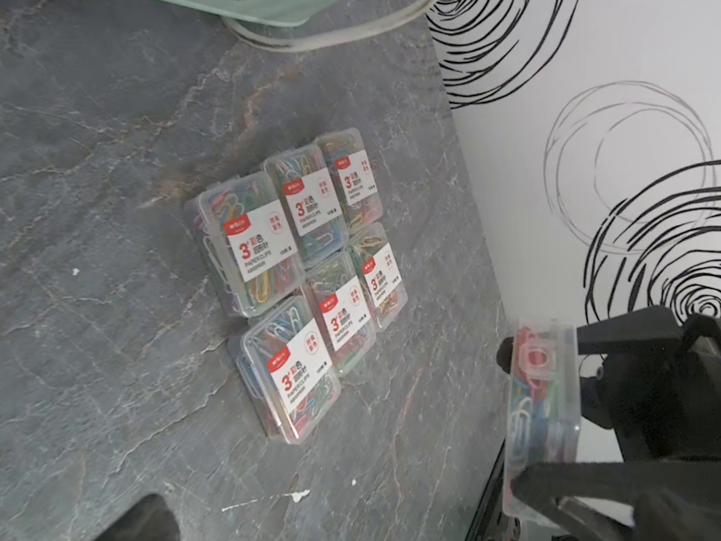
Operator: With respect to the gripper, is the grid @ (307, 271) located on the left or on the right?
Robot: left
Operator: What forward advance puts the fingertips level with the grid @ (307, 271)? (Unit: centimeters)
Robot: 21.1 centimeters
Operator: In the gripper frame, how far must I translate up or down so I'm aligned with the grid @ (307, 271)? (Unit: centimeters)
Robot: 7.4 centimeters down
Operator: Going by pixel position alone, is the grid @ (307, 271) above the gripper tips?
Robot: yes
